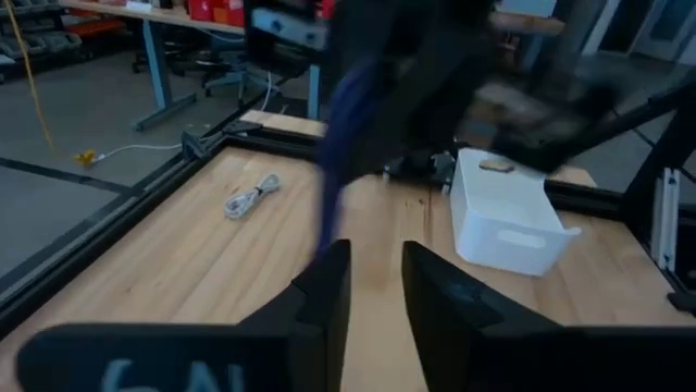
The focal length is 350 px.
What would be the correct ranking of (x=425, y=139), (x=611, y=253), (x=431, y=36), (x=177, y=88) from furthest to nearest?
(x=177, y=88), (x=611, y=253), (x=425, y=139), (x=431, y=36)

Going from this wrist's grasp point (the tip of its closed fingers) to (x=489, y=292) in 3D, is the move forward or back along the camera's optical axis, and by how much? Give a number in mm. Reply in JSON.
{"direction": "back", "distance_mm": 38}

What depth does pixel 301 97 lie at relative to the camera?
3310 millimetres

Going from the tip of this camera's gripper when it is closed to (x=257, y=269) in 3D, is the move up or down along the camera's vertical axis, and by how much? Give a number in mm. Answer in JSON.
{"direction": "down", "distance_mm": 65}

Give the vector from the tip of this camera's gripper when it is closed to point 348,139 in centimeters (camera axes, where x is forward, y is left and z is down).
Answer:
(1.3, 1.1, -4.0)

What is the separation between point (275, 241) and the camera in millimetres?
474

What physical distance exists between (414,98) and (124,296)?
1.268 feet

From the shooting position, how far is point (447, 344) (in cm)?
7.2

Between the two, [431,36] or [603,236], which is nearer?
[431,36]

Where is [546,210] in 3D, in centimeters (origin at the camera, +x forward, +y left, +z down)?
(51.8, -29.0, 1.6)

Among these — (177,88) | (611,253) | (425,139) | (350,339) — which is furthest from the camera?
(177,88)

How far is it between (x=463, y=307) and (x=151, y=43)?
3152 mm

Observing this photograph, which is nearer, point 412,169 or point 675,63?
point 412,169

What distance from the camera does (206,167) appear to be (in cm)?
60.9

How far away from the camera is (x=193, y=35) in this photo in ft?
11.447

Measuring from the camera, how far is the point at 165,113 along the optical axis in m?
2.860

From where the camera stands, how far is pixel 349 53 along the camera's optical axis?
144mm

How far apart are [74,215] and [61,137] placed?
1.008 metres

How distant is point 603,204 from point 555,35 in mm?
1689

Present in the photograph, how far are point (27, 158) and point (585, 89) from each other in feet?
9.615

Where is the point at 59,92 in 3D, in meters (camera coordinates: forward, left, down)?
(3.061, 2.559, -0.947)

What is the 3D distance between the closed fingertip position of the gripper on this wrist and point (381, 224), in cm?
41.8

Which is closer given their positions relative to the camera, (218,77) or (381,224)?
(381,224)

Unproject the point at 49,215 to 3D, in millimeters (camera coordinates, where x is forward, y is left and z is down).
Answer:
(1759, 1520, 77)

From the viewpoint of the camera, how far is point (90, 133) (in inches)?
98.95

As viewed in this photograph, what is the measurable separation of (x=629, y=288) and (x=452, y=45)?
499mm

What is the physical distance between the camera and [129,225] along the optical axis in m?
0.463
